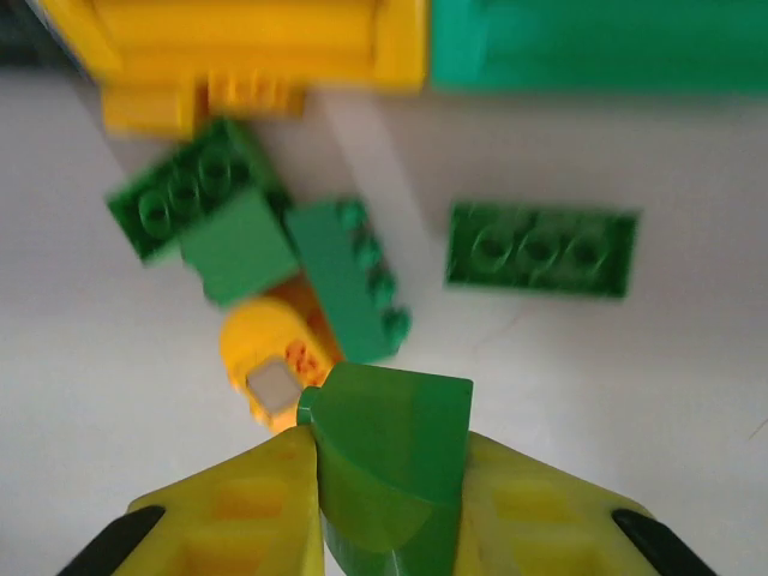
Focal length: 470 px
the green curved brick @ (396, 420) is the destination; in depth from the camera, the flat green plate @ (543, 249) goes closer
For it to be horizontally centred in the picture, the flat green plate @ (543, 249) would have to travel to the left.
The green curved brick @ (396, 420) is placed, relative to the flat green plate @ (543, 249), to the left in this shot.
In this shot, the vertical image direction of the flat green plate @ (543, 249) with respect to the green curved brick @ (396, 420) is up.
